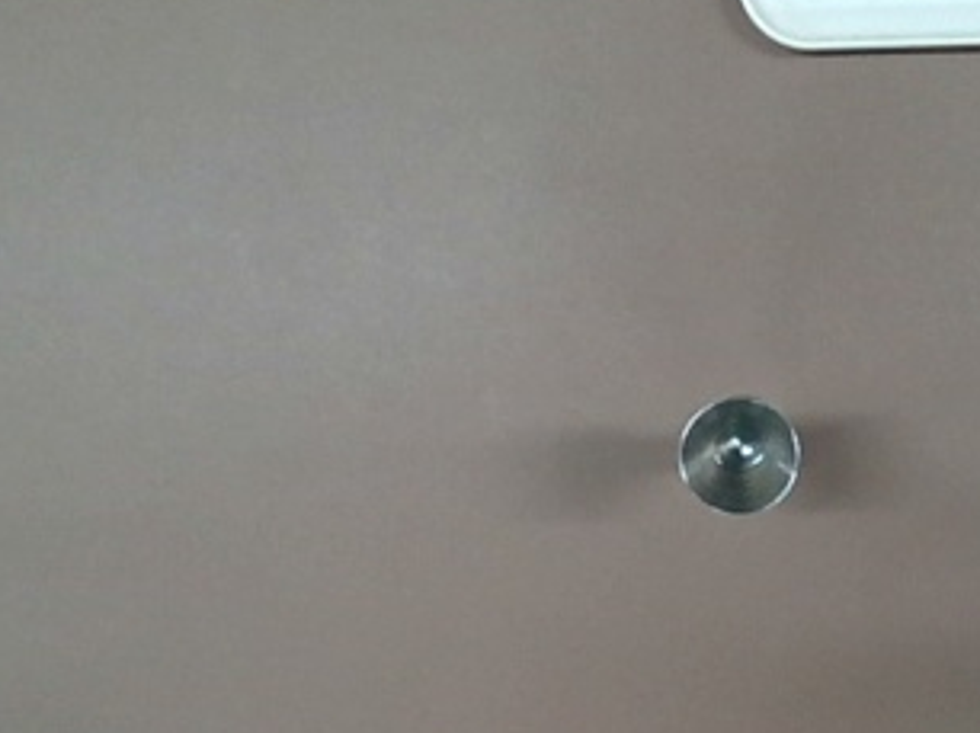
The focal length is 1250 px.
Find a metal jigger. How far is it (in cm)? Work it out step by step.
Location: (741, 449)
Opposite edges: (680, 456), (799, 456)
Span in pixels = 799 - 680 = 119 px
Physical span ≈ 5.7 cm
Distance from the camera = focal length · physical span / span in pixels = 1250 · 5.7 / 119 = 59.9 cm
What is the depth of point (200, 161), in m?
0.600
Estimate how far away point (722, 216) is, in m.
0.594
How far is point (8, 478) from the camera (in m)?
0.625
